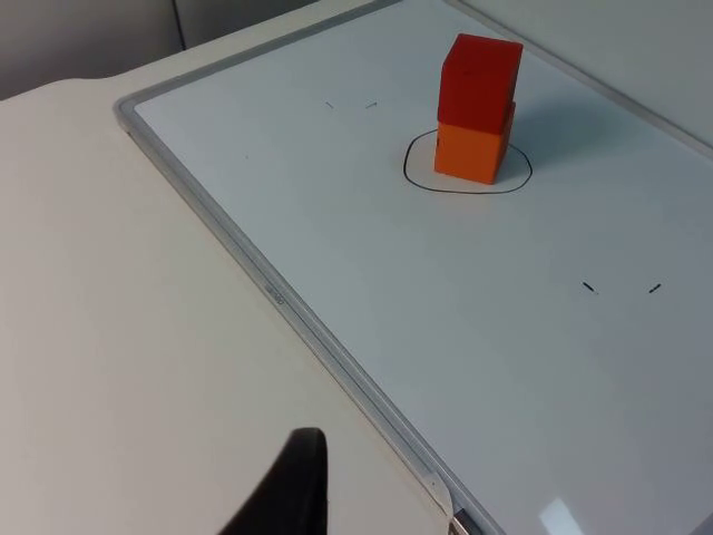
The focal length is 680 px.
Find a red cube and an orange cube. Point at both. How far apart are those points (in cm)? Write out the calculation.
Red cube: at (479, 78), depth ≈ 49.9 cm
Orange cube: at (474, 152), depth ≈ 54.5 cm
Gap in the image plane ≈ 4.5 cm
Depth gap = 54.5 - 49.9 = 4.6 cm
Straight-line distance = √(gap in the image plane² + depth gap²) = √(4.5² + 4.6²) = 6.4 cm
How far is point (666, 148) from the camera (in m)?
0.596
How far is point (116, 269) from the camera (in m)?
0.522
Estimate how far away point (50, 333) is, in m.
0.484
